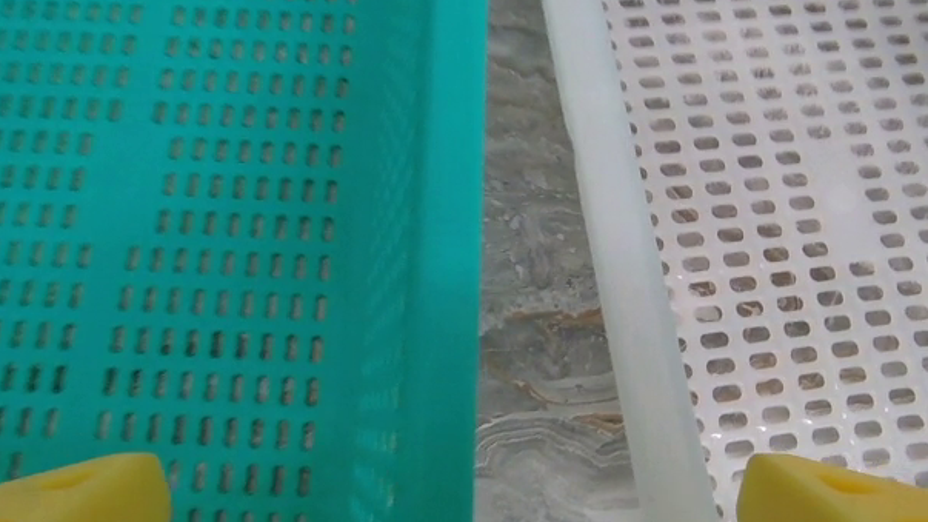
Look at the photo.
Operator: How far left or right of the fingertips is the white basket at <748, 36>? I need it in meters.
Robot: Right: 0.13 m.
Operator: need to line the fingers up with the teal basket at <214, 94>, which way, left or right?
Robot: Left.
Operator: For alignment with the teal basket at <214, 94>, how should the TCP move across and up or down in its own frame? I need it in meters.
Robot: Left: 0.09 m / up: 0.03 m.
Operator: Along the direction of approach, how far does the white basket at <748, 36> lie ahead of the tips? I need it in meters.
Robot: 0.20 m.
